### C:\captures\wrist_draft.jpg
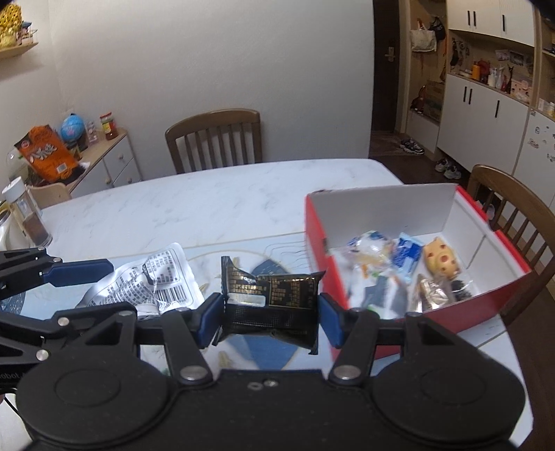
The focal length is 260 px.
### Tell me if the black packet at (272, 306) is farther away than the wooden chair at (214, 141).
no

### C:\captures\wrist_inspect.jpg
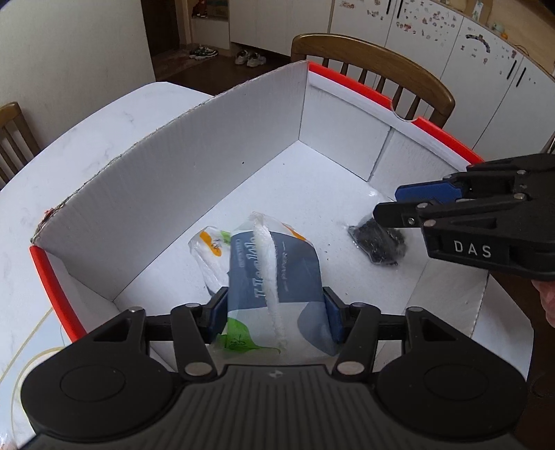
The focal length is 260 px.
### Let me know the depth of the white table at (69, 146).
30.3 cm

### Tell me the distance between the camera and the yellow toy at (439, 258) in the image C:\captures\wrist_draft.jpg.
33.4 cm

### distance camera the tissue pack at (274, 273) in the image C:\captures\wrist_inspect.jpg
12.7 cm

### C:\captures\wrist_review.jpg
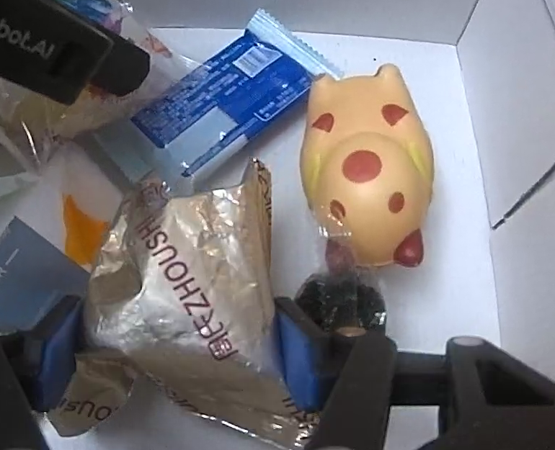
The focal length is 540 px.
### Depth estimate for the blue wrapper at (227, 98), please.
21.4 cm

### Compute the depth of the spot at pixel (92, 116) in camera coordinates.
18.5 cm

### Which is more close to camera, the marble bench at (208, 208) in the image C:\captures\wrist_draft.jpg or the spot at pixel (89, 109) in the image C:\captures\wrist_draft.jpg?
the marble bench at (208, 208) in the image C:\captures\wrist_draft.jpg

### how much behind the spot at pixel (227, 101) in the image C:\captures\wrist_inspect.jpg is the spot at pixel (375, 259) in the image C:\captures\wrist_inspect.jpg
4.1 cm

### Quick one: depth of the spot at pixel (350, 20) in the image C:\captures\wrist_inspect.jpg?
122.7 cm

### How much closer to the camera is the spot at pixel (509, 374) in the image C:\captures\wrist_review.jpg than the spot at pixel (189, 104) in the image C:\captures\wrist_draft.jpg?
103.2 cm

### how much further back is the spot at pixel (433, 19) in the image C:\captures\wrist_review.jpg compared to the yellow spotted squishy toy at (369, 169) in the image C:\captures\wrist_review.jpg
7.5 cm

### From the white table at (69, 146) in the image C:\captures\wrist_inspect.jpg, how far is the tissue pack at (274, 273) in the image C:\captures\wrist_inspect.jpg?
40.5 cm

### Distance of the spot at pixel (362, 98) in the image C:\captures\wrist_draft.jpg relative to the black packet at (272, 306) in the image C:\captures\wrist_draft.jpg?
135.2 cm

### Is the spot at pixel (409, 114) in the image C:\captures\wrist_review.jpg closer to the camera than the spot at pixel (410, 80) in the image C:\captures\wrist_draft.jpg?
yes

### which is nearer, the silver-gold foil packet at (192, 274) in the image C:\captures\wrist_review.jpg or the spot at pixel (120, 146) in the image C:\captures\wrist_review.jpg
the silver-gold foil packet at (192, 274) in the image C:\captures\wrist_review.jpg

